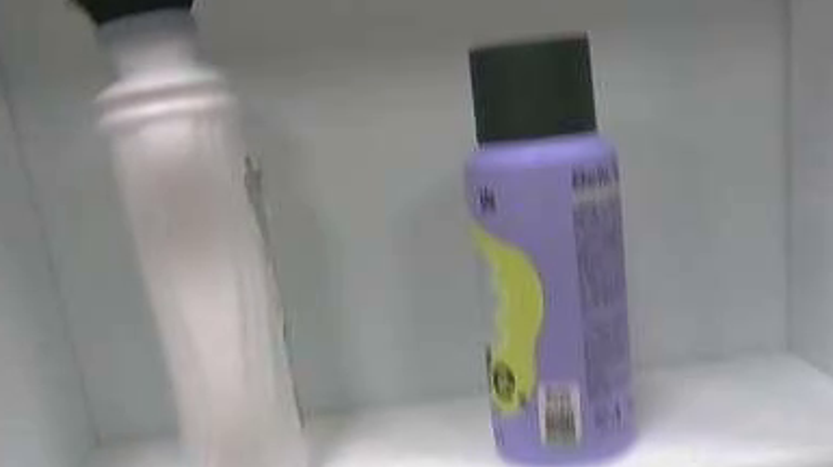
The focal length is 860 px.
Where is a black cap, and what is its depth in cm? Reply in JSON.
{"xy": [535, 87], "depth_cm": 22.9}
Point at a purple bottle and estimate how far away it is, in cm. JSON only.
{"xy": [539, 174], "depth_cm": 22.9}
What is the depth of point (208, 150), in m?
0.23
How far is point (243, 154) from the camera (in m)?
0.24
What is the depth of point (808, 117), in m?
0.29
